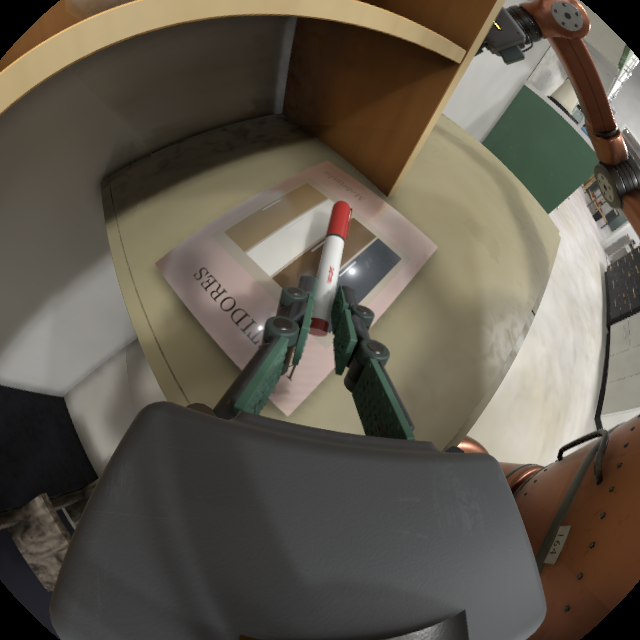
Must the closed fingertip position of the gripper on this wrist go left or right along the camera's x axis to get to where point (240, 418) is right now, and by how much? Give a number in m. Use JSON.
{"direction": "left", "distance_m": 0.020}

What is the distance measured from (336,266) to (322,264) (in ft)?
0.037

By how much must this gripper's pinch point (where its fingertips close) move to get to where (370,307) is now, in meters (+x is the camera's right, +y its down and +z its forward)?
(0.047, -0.003, 0.070)

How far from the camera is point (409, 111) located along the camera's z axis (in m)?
0.200

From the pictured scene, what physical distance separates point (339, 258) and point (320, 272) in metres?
0.022

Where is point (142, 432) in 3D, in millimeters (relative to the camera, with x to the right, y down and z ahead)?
(-32, 20, 33)

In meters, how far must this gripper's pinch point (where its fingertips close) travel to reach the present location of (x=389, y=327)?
0.104

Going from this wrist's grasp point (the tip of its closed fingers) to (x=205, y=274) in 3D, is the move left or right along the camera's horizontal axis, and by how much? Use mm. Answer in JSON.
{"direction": "left", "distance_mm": 113}

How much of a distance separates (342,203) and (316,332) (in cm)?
12.9

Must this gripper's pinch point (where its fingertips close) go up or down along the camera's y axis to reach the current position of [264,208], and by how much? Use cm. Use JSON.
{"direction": "up", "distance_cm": 11.8}

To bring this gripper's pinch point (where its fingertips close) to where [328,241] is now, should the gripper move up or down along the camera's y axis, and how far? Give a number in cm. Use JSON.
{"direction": "up", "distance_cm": 5.8}

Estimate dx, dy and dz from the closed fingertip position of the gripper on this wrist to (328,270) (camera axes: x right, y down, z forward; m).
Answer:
(0.004, -0.030, 0.023)

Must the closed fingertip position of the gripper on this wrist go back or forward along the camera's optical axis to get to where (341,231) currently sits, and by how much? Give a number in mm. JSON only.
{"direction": "forward", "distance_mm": 39}

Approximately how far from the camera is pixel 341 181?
0.978ft

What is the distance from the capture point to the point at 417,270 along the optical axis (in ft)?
0.881

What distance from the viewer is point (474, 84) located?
1.613 ft

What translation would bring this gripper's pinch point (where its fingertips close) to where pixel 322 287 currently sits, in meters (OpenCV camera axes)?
(-0.001, -0.016, 0.017)

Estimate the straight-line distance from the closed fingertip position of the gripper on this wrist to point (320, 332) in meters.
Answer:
0.021

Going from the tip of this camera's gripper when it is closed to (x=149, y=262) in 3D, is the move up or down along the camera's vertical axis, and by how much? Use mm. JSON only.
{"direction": "up", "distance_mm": 54}

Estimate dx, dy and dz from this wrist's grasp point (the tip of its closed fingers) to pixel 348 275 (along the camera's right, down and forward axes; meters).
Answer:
(0.026, -0.036, 0.077)
